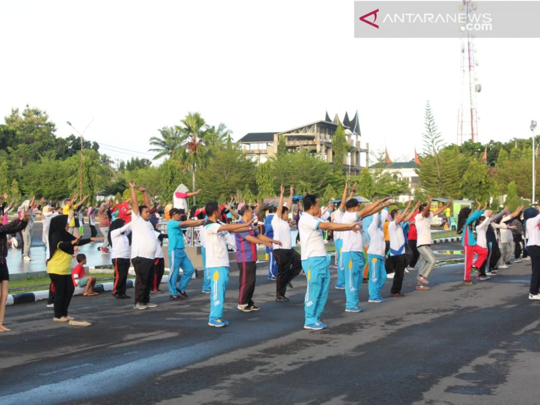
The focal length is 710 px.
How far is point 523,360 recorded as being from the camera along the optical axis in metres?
8.10

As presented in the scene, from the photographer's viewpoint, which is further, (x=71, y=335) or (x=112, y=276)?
(x=112, y=276)

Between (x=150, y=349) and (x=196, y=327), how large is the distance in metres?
1.78

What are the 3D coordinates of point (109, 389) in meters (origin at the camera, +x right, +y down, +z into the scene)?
(-1.53, 1.78, 6.75)

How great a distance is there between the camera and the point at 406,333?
391 inches

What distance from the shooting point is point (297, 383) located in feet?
22.8

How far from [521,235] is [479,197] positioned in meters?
38.2

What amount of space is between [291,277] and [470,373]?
7.12m

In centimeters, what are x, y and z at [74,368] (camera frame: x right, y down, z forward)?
(-213, 180, 769)

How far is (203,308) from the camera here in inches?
497

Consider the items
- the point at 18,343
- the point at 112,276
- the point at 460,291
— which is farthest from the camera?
the point at 112,276

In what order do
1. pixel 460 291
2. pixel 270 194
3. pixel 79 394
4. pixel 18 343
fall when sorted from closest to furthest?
1. pixel 79 394
2. pixel 18 343
3. pixel 460 291
4. pixel 270 194

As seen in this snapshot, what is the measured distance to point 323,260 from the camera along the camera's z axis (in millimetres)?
10314

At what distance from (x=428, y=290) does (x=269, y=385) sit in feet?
30.6

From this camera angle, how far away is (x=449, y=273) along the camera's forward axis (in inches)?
780

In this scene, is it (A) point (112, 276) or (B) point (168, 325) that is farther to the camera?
(A) point (112, 276)

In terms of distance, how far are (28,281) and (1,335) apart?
7.52 metres

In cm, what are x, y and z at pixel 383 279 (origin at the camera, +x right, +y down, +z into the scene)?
(219, 148, 1368)

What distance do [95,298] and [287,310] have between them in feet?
13.7

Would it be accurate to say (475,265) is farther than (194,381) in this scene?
Yes

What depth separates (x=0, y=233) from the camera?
1039 cm

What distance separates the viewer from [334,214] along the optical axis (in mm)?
16048

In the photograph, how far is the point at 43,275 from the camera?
58.9 ft
